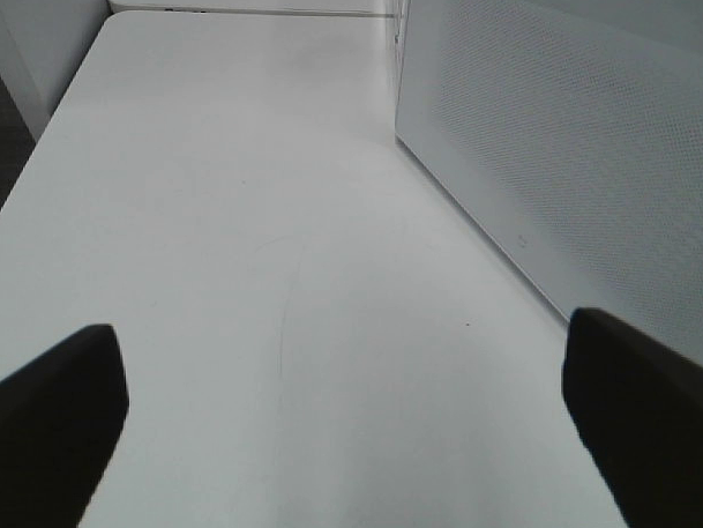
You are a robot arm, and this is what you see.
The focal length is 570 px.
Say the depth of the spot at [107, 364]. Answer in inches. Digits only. 4.5
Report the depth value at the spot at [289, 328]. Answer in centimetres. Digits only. 40.1
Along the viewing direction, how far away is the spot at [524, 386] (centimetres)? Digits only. 37.8
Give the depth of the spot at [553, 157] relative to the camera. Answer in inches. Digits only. 13.8
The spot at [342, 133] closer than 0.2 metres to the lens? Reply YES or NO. NO
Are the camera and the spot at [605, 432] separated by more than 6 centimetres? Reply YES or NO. YES
